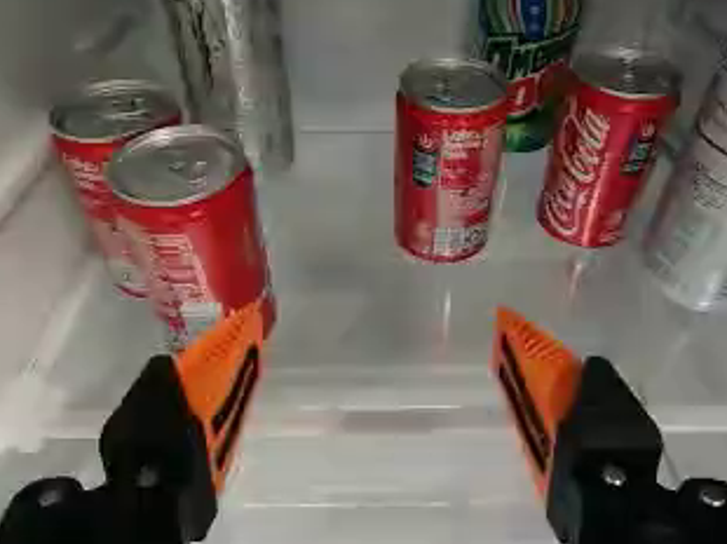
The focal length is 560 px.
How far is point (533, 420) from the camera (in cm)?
15.4
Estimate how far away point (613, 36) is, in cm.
40.8
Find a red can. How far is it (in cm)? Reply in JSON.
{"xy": [453, 102], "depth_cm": 26.4}
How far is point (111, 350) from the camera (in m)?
0.290
